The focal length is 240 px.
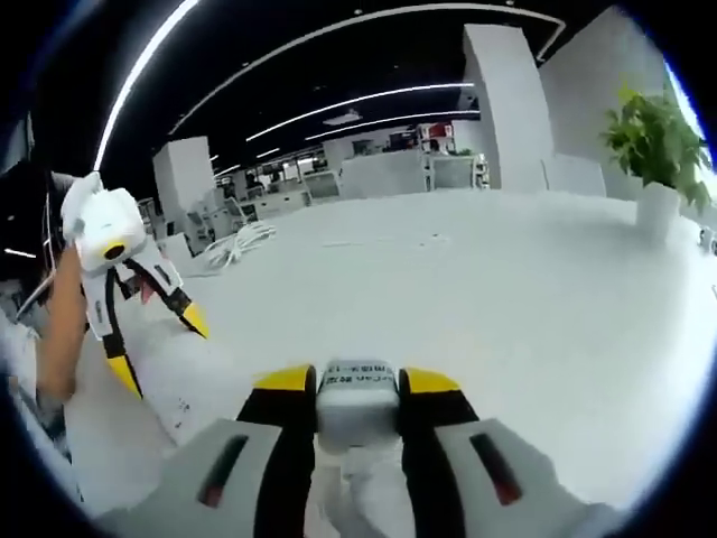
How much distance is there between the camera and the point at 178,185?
10.343 feet

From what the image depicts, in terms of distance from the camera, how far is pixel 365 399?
0.261 ft

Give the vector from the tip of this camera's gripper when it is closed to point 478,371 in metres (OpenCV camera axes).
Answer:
(0.072, 0.015, 0.010)

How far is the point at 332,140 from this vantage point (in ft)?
15.242

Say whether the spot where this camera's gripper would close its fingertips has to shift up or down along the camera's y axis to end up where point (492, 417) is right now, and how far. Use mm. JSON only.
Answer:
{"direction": "down", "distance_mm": 31}

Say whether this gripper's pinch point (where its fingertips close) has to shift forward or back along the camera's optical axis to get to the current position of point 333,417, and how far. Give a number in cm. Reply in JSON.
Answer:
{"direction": "back", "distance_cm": 5.0}

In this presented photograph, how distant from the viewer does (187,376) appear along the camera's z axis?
171mm

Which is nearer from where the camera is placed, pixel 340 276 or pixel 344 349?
pixel 344 349

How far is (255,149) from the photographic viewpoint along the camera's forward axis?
468.2 cm

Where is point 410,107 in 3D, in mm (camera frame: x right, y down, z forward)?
(1080, -3370, 3975)

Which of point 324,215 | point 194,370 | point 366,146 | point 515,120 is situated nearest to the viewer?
point 194,370

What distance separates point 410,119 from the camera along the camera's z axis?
411.7 cm

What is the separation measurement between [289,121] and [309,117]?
444 millimetres

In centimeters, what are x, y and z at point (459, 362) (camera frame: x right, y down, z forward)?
(7.3, 6.6, 14.9)

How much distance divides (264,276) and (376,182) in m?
1.016

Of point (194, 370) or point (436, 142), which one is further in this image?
point (436, 142)

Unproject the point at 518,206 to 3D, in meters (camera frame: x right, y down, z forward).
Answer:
(0.424, -0.168, 0.509)

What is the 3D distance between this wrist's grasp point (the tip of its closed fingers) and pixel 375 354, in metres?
0.049

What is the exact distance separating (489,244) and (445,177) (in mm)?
2091

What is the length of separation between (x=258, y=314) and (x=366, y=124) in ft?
17.067

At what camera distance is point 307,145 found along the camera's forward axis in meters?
4.672

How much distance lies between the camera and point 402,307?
226mm

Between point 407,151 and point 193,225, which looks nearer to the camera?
point 407,151

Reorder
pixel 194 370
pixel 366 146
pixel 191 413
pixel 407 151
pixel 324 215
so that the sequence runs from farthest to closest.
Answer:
pixel 366 146, pixel 407 151, pixel 324 215, pixel 194 370, pixel 191 413

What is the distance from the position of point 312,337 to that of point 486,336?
0.152 m

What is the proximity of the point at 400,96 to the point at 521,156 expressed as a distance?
10.290 feet

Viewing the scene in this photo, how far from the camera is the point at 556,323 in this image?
0.488 ft
